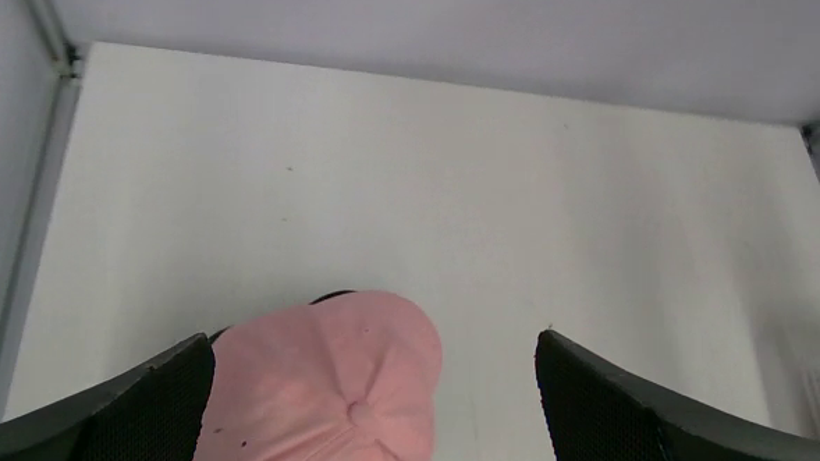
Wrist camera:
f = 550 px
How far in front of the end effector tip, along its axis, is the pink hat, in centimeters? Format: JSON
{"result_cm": 4.3}
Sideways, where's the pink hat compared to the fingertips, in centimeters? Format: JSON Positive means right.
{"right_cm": -3.2}
